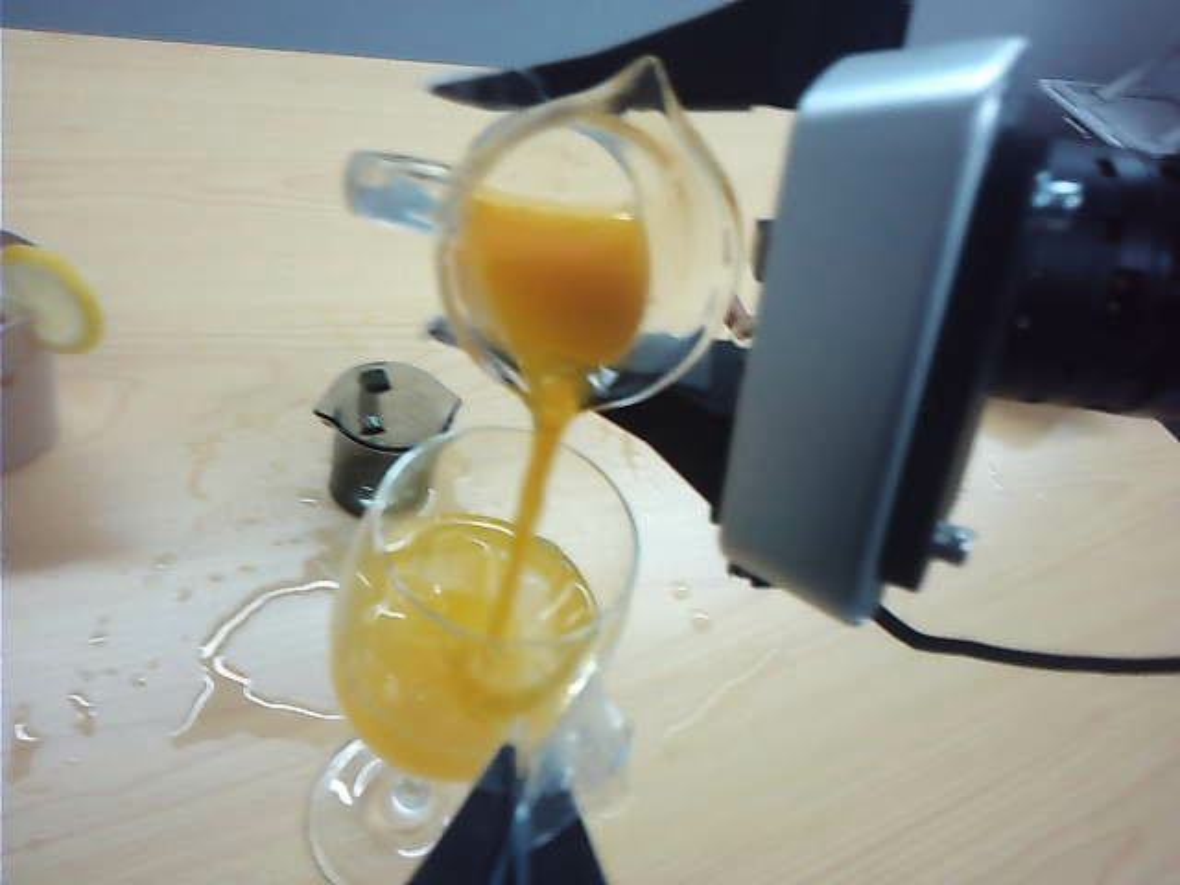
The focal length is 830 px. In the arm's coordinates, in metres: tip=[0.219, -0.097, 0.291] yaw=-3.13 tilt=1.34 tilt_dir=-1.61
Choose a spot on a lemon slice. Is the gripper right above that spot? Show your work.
Lemon slice: at (47, 295)
Spot straight below the gripper: below the image
Error right in the image ≈ -0.187 m
Error up in the image ≈ 0.233 m
Image right, in the arm's axes = (cos(yaw), sin(yaw)) = (cos(-3.13), sin(-3.13)) = (-1.000, -0.012)
Image up, in the arm's axes = (-sin(yaw), cos(yaw)) = (0.012, -1.000)
Move = error right × image right + error up × image up = -0.187 × (-1.000, -0.012) + 0.233 × (0.012, -1.000) = (0.190, -0.231) m
Goal = tip + move = (0.219, -0.097) + (0.190, -0.231) = (0.409, -0.328) m
Distance to move = √(0.190² + (-0.231)²) = 0.299 m
Lined up (within 0.02 m)? 0.299 ≥ 0.02, so no
